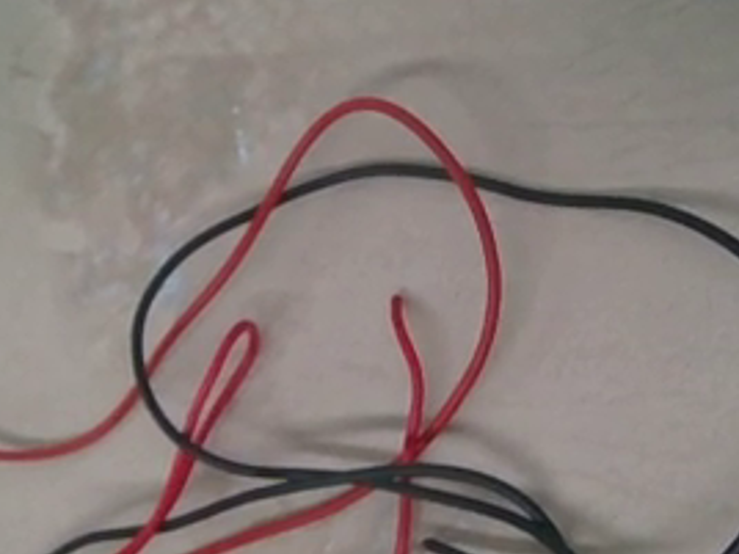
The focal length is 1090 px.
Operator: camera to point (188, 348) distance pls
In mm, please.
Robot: About 310 mm.
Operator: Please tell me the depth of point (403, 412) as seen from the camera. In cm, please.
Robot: I'd estimate 27 cm.
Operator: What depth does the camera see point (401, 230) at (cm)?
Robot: 28 cm.
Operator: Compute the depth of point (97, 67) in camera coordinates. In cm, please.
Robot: Somewhere near 34 cm.
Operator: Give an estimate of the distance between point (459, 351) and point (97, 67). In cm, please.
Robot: 15 cm or so.
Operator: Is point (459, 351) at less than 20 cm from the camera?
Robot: no
